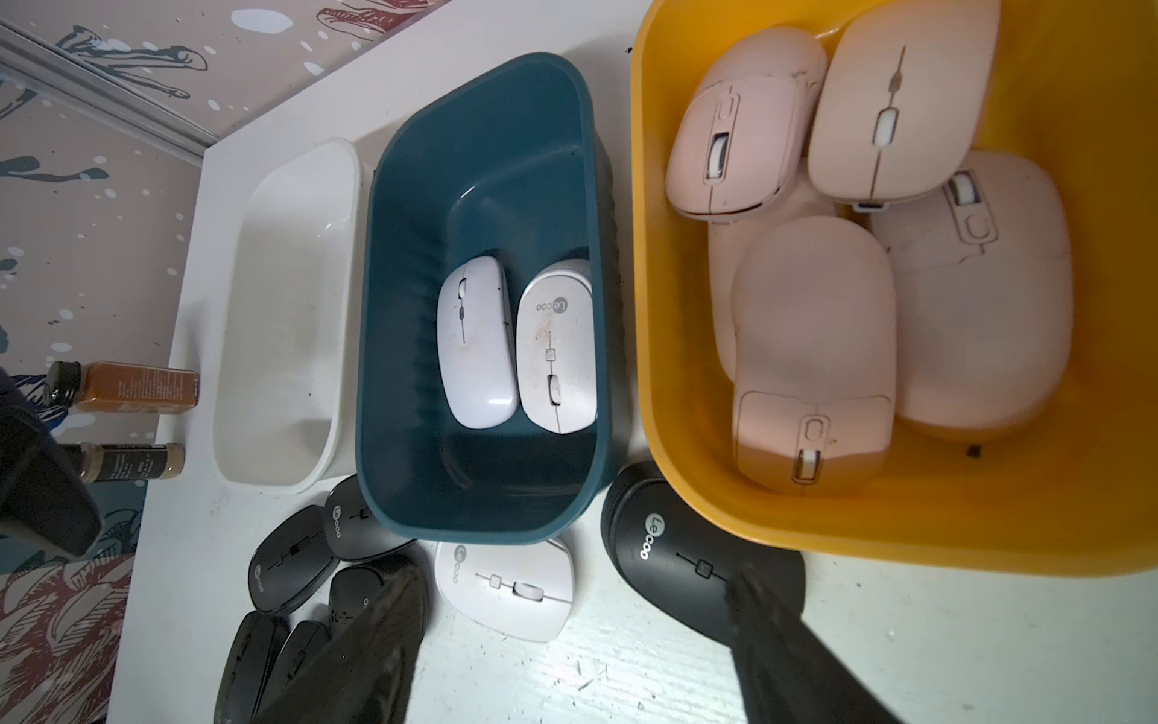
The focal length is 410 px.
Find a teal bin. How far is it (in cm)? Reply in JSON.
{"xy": [492, 177], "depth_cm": 30.5}
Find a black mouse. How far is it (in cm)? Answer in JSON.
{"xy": [291, 564], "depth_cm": 31.7}
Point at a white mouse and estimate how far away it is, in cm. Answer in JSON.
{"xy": [508, 586], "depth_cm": 22.7}
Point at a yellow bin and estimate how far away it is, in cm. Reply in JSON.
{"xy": [1051, 506], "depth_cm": 13.9}
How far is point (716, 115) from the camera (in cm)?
18.7
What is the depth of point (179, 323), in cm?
53.4
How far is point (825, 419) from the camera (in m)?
0.154
